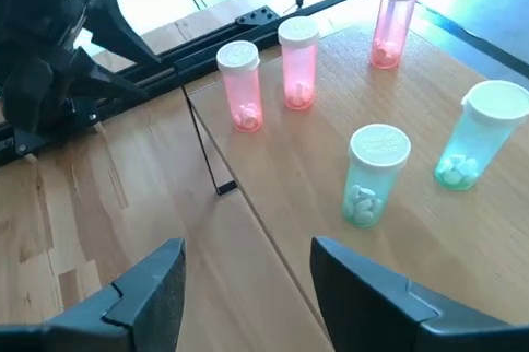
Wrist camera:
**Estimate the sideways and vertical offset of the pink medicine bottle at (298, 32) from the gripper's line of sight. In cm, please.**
Right: 4.0cm, then up: 7.1cm

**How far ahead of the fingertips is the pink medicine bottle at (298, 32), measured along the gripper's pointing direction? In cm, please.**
15.2cm

